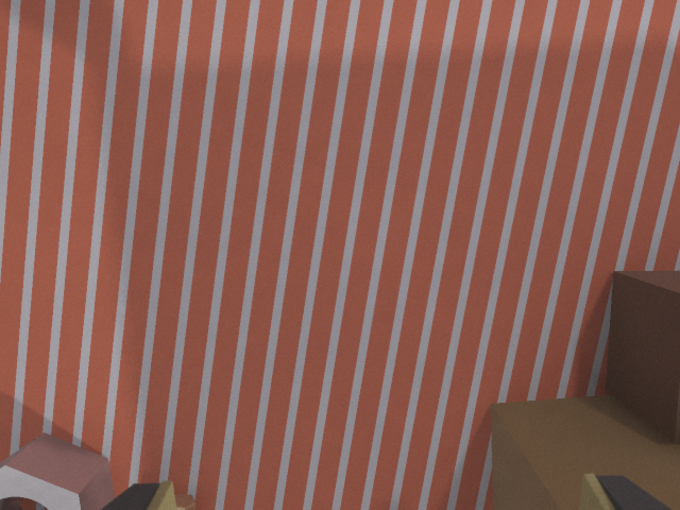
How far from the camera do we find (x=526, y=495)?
5.61 inches

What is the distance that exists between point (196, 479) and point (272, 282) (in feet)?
0.24

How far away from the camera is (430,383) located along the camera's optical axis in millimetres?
174

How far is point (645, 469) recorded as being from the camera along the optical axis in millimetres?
131

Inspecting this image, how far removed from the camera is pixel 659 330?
143mm

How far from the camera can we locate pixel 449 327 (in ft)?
0.56

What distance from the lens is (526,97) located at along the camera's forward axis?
0.16 metres

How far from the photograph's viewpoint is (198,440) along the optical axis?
0.581 ft

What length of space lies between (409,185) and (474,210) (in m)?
0.02

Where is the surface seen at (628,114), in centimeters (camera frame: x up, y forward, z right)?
(4.4, 16.2, 9.0)

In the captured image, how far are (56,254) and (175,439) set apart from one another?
7.0cm

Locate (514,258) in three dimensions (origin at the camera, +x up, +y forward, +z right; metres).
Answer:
(-0.001, 0.168, 0.056)

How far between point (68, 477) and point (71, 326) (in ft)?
0.15

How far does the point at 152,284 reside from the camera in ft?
0.56

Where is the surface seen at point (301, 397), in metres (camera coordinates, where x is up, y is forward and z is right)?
(-0.047, 0.175, -0.013)

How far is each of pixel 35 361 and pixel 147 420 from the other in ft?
0.13

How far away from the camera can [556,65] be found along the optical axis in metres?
0.16

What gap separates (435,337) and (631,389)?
0.199 feet
